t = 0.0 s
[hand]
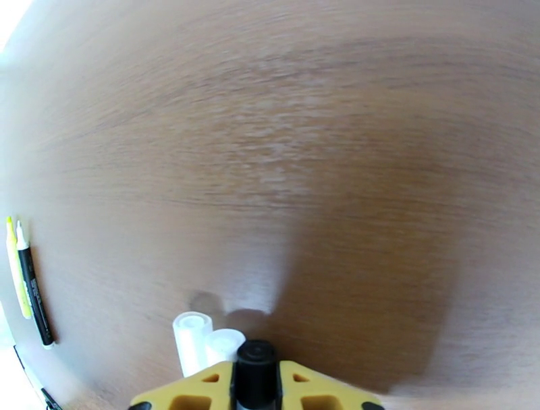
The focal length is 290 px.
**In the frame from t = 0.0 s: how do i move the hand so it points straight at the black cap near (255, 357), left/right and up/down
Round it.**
Left by 1 centimetre; up by 1 centimetre.

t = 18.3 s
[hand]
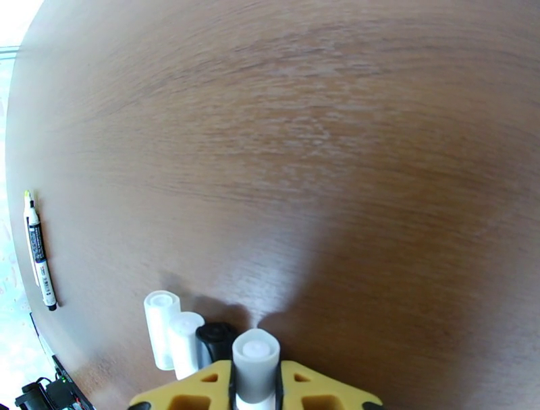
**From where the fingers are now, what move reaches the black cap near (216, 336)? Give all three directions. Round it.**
Left by 2 centimetres; up by 1 centimetre; forward by 1 centimetre.

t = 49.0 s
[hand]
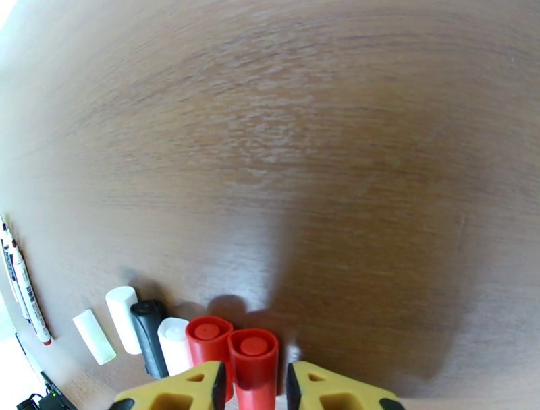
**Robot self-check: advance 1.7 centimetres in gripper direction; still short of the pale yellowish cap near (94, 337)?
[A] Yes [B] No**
A

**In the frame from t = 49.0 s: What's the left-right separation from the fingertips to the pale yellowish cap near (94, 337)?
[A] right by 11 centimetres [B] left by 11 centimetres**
B

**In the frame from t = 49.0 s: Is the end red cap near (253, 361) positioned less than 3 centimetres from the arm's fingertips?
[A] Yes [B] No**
A

